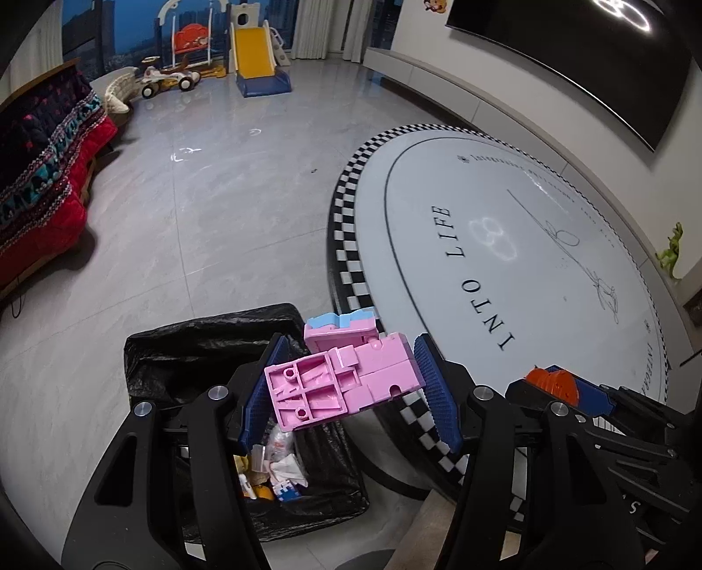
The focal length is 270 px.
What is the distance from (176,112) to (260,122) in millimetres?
744

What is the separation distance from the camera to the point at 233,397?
71 millimetres

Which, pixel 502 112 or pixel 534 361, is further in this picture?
pixel 502 112

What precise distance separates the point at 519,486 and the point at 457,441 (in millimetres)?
180

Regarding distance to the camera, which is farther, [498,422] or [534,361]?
[534,361]

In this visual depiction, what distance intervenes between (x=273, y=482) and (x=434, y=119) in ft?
7.153

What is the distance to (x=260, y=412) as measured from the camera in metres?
0.075

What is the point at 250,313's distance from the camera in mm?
379

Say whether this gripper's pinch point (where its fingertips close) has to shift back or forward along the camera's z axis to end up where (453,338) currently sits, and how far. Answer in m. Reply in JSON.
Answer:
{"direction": "forward", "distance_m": 0.079}

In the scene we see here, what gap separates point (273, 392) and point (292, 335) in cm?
31.1

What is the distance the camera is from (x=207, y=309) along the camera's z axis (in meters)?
0.606

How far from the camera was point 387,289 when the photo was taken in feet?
0.742

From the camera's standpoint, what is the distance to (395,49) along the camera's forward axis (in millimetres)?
1811

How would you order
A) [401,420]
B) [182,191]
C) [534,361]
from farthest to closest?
1. [182,191]
2. [534,361]
3. [401,420]

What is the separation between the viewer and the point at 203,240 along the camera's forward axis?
2.370 ft

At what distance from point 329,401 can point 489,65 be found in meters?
2.115

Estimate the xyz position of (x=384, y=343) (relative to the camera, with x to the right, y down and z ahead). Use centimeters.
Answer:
(1.1, 2.2, 9.3)

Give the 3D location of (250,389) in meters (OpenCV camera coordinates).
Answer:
(-0.032, 0.033, 0.075)

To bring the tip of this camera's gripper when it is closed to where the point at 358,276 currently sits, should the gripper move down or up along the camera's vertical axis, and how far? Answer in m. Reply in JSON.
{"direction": "up", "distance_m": 0.039}

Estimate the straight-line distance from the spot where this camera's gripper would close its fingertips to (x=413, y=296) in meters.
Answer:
0.111

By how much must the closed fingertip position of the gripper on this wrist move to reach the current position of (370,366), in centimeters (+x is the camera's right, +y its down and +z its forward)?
(0.6, -0.6, -4.2)

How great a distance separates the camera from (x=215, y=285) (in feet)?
2.125

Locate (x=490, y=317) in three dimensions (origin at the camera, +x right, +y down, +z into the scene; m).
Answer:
(0.128, 0.034, 0.229)

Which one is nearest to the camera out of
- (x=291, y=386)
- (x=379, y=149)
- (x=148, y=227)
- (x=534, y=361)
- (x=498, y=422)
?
(x=498, y=422)

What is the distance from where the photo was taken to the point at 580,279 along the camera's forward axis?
0.302m

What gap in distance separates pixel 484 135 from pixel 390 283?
1.816ft

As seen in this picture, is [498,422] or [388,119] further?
[388,119]
